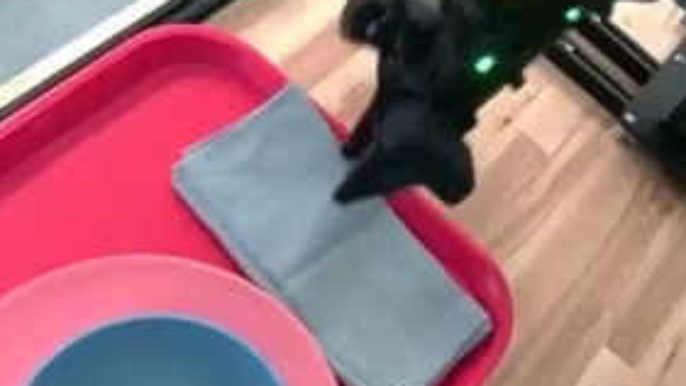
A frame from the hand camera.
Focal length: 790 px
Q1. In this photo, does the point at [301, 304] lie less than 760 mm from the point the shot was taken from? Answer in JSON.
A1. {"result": true}

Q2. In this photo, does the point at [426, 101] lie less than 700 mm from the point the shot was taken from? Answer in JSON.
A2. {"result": true}

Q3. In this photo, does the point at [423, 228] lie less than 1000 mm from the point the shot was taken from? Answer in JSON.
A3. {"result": true}

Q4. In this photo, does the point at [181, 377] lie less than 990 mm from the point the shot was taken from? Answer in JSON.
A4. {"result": true}

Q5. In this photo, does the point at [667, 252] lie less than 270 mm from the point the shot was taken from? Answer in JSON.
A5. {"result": false}

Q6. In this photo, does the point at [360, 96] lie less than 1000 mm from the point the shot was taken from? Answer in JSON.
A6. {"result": true}

